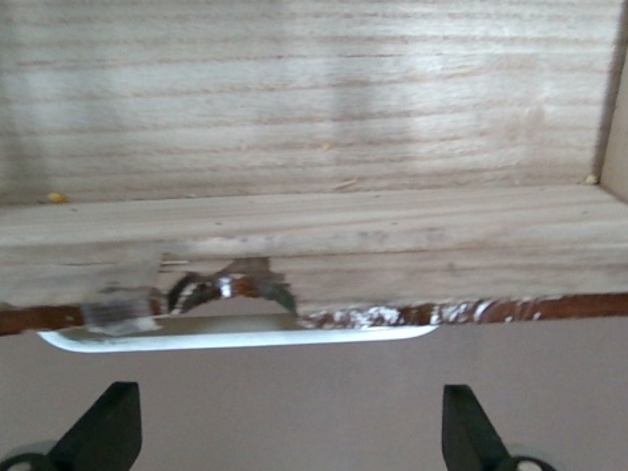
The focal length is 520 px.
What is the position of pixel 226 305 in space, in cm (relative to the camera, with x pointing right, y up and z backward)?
(-3.4, -2.7, -20.2)

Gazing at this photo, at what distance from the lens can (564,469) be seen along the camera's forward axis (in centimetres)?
42.4

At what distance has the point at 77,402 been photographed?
1.237 ft

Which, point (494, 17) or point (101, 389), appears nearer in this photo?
point (494, 17)

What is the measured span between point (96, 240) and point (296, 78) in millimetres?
95

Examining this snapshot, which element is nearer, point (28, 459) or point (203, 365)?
point (28, 459)

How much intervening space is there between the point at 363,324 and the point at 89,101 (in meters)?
0.134

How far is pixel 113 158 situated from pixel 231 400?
0.240 m

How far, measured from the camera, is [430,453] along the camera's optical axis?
415mm

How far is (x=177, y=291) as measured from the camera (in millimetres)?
167

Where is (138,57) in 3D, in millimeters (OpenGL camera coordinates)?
(-66, 67, -192)

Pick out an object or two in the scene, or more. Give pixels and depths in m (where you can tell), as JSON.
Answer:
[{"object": "tray", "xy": [294, 56], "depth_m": 0.194}, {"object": "handle", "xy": [240, 338]}]

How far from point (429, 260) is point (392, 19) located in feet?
0.299

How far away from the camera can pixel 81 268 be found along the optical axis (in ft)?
0.570

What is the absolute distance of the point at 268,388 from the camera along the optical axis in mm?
386

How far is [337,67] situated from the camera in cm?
19.6

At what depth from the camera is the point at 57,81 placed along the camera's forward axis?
0.637 ft

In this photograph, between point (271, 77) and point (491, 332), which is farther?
point (491, 332)
